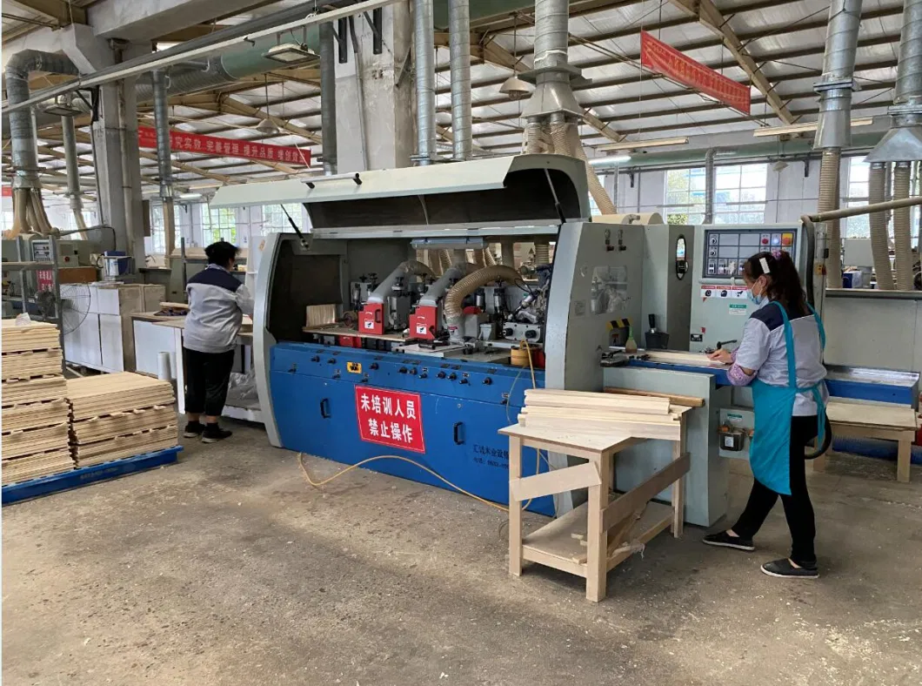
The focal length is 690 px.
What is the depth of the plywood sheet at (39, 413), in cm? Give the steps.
Edges: (2, 420), (68, 410)
True span ≈ 34.6 cm
Apparent span = √((68 - 2)² + (420 - 410)²) = 67 px
Distance from the camera = focal length · true span / apparent span = 690 · 34.6 / 67 = 356.3 cm
